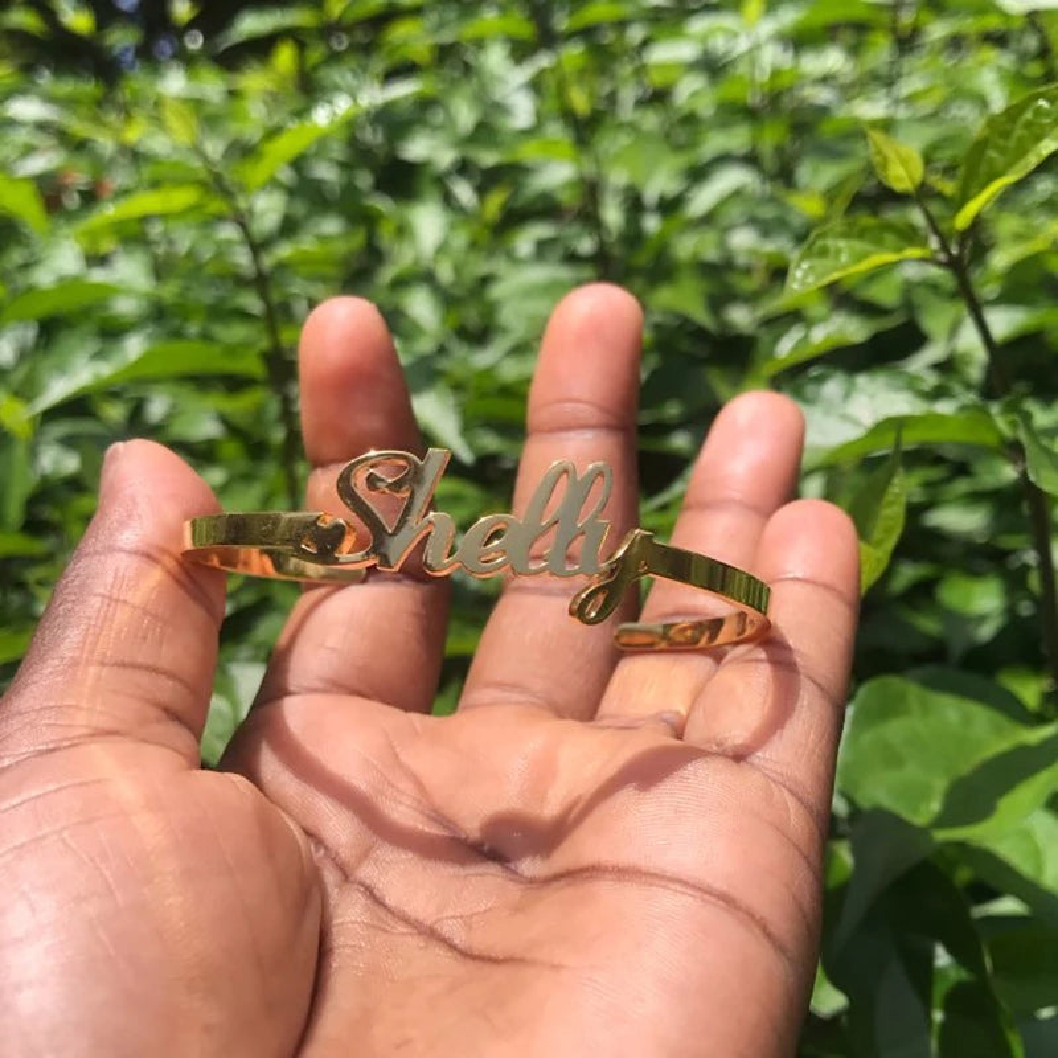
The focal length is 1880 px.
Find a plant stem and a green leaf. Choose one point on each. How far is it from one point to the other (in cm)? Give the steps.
Plant stem: at (271, 328), depth ≈ 52.7 cm
Green leaf: at (150, 368), depth ≈ 50.6 cm
Difference in the image plane ≈ 3.3 cm
Depth difference = 52.7 - 50.6 = 2.1 cm
Straight-line distance = √(difference in the image plane² + depth difference²) = √(3.3² + 2.1²) = 3.9 cm
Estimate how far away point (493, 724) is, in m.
0.46
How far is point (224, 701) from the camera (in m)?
0.47
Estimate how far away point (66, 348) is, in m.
0.53
